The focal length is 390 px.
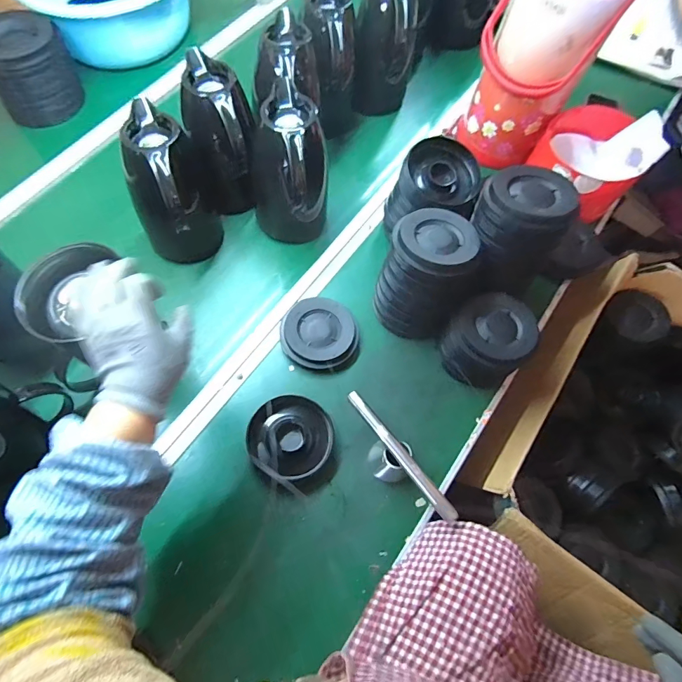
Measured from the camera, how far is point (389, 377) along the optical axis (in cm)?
61.6

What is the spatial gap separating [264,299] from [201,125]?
28.3 cm

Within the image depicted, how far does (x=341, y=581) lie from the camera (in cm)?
49.3

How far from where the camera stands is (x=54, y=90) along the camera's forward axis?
773 mm

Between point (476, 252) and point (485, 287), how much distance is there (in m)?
0.071

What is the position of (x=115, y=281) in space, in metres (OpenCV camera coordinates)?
(-0.210, -0.053, 0.348)

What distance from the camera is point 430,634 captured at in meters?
0.404

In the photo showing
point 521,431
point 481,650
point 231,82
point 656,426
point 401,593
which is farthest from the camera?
point 656,426

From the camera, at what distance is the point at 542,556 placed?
0.571 m

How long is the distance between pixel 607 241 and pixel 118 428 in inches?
74.58

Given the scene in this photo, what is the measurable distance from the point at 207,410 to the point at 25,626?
34.5 centimetres

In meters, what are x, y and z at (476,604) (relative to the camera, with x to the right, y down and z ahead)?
(0.148, 0.292, 0.419)

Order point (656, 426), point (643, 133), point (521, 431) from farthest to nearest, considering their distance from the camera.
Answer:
1. point (656, 426)
2. point (643, 133)
3. point (521, 431)

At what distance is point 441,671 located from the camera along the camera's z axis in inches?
14.99

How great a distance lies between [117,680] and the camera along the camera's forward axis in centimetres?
20.4

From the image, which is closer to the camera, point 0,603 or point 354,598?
point 0,603

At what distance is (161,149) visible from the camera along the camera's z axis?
0.509 meters

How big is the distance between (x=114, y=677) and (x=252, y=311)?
560mm

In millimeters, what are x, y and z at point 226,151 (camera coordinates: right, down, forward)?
(-188, -300, 644)

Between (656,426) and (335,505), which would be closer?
(335,505)

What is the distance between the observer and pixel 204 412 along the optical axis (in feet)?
1.843

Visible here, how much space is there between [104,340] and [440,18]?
1.017 meters

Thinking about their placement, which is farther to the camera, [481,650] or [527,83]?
[527,83]
